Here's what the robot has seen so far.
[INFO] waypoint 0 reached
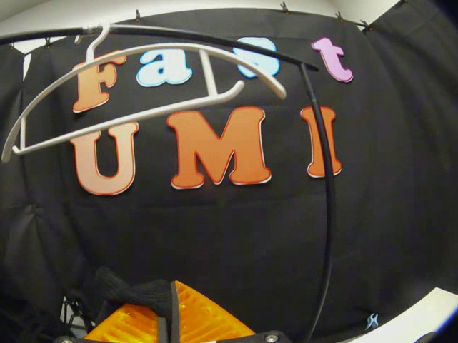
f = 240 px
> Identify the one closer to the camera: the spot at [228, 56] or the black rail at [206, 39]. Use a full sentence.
In this photo, of the spot at [228, 56] and the black rail at [206, 39], the one closer to the camera is the spot at [228, 56].
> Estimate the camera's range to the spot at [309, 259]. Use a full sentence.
The distance between the lens and the spot at [309, 259] is 82.3 cm.
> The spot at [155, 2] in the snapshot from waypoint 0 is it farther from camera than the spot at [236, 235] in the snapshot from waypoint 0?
Yes.
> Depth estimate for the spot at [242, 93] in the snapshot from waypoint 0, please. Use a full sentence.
Along the camera's viewing axis, the spot at [242, 93] in the snapshot from waypoint 0 is 89.2 cm out.
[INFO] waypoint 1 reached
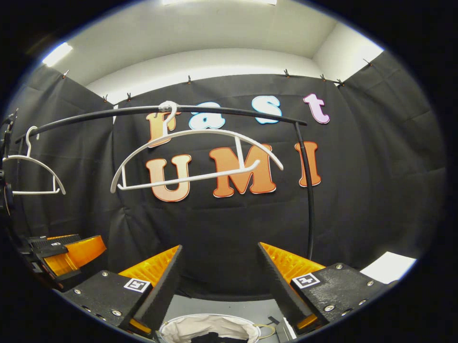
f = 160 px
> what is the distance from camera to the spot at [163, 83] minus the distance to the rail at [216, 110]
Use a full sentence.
The spot at [163, 83] is farther from the camera than the rail at [216, 110] by 79.0 cm.
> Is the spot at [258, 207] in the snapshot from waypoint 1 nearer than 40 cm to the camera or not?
No.
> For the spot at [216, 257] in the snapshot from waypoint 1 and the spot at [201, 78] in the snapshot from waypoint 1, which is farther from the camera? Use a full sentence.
Given the spot at [216, 257] in the snapshot from waypoint 1 and the spot at [201, 78] in the snapshot from waypoint 1, the farther one from the lens is the spot at [201, 78] in the snapshot from waypoint 1.
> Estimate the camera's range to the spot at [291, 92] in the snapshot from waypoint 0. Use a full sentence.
The camera is separated from the spot at [291, 92] in the snapshot from waypoint 0 by 90.3 cm.
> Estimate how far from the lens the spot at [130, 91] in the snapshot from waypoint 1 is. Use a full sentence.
The range from the camera to the spot at [130, 91] in the snapshot from waypoint 1 is 118.5 cm.
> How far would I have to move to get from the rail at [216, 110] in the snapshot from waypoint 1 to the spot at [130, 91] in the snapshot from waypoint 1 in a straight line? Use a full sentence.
The estimated distance from the spot at [130, 91] in the snapshot from waypoint 1 to the rail at [216, 110] in the snapshot from waypoint 1 is 155.5 cm.
